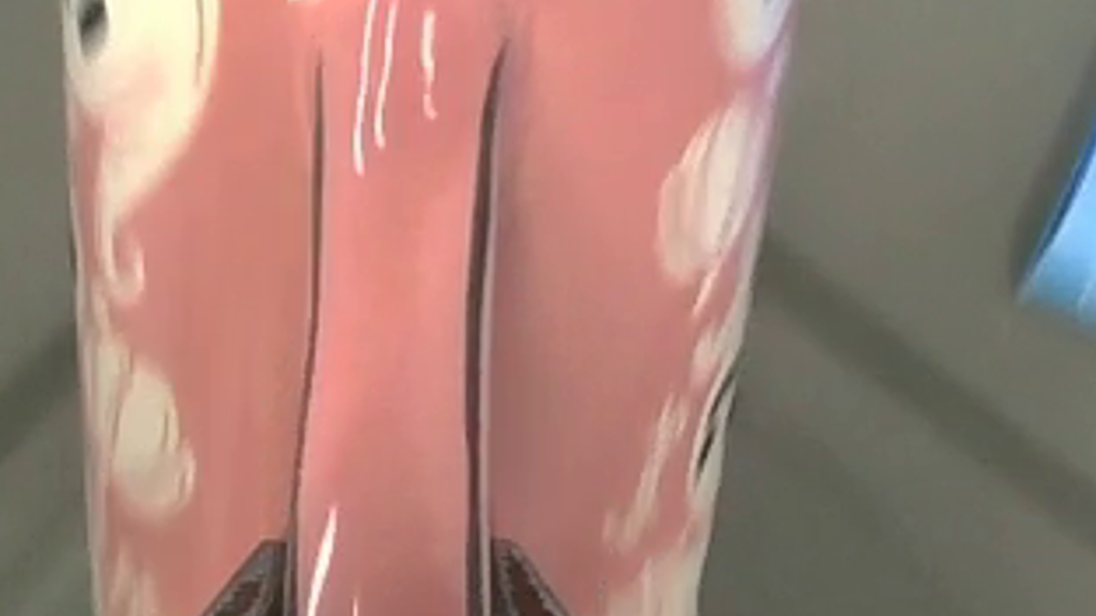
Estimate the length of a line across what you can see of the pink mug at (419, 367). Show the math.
Actual size ≈ 7.4 cm
Opposite edges: (80, 350), (731, 384)
Size in the image = √((731 − 80)² + (384 − 350)²) = 652 px
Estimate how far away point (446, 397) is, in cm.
12.3
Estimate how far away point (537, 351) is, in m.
0.15
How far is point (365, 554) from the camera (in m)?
0.12
